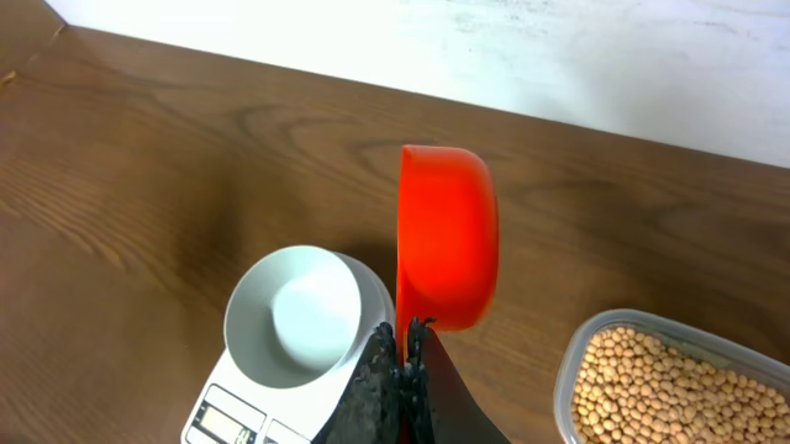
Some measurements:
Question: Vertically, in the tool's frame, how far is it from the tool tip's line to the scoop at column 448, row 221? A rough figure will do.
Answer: 0.03m up

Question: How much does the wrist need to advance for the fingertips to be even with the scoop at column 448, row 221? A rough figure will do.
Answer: 0.02m

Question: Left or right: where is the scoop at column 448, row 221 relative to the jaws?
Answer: Right

